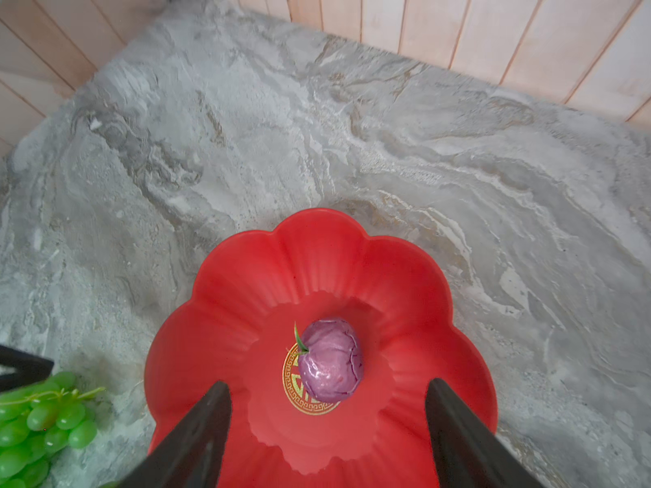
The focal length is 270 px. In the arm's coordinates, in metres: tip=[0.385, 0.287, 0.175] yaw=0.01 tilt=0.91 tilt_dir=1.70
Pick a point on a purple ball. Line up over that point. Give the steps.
Purple ball: pixel (328, 360)
Spot straight below the gripper: (346, 384)
Gap right in the picture: about -0.012 m
Gap up in the picture: about 0.014 m
Picture right, in the arm's axes = (cos(yaw), sin(yaw)) = (cos(0.01), sin(0.01)) = (1.000, 0.010)
Picture up, in the arm's axes = (-sin(yaw), cos(yaw)) = (-0.010, 1.000)
Move = gap right * picture right + gap up * picture up = -0.012 * (1.000, 0.010) + 0.014 * (-0.010, 1.000) = (-0.012, 0.014) m
New position = tip + move = (0.385, 0.287) + (-0.012, 0.014) = (0.373, 0.301) m
Length of the move = sqrt((-0.012)^2 + 0.014^2) = 0.018 m
Lined up before the move (within 0.02 m)? 0.018 < 0.02, so yes
